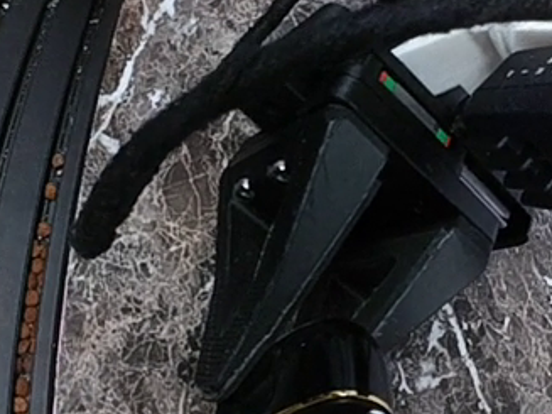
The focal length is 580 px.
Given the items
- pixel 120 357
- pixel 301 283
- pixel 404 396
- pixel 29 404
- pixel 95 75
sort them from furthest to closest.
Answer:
pixel 95 75 → pixel 404 396 → pixel 120 357 → pixel 29 404 → pixel 301 283

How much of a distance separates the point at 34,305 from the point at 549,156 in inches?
9.22

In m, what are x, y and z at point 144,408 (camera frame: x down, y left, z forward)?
(0.092, 0.062, 0.252)

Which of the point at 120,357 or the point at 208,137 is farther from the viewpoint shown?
the point at 208,137

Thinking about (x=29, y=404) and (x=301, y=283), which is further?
(x=29, y=404)

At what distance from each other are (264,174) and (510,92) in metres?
0.08

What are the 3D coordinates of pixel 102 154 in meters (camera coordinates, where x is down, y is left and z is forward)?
(-0.027, 0.093, 0.299)

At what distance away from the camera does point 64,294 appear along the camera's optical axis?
0.861 feet

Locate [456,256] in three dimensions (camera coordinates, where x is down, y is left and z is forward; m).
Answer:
(0.014, -0.051, 0.158)

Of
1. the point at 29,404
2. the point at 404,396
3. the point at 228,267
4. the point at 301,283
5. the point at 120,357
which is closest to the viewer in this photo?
the point at 301,283

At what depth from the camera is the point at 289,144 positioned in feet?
0.51

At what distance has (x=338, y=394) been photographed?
0.12 m

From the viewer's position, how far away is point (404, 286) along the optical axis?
6.05 inches

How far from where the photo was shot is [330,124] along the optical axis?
0.14 meters

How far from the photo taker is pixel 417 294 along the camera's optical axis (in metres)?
0.15

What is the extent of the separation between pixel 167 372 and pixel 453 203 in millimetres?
166

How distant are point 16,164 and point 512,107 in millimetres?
250

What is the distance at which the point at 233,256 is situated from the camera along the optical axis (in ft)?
0.55

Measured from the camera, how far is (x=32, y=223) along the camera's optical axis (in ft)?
0.89

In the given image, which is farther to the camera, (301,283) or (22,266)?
(22,266)

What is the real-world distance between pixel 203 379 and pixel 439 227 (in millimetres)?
77

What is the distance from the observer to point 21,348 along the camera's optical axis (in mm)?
247

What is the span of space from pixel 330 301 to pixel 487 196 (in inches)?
2.32
